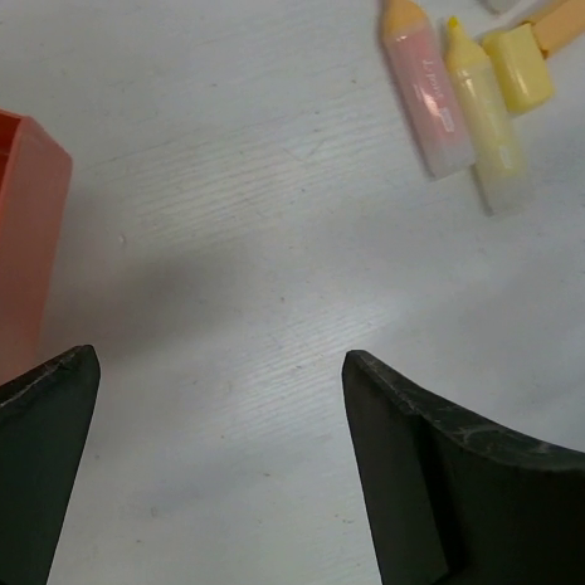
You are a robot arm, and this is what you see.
Input: Relative to my fingertips, how far to the side is the yellow pen at x=501, y=164?
A. right 14.3 centimetres
B. left 14.3 centimetres
Output: A
Input: Along the gripper's forward direction, how far do the fingertips have left to the yellow pen at x=501, y=164?
A. 30.2 centimetres
B. 2.9 centimetres
C. 6.3 centimetres
D. 13.8 centimetres
Output: D
Input: Distance, please: fingertips to the pink pen at x=409, y=34.
A. 35.1 centimetres
B. 20.0 centimetres
Output: B
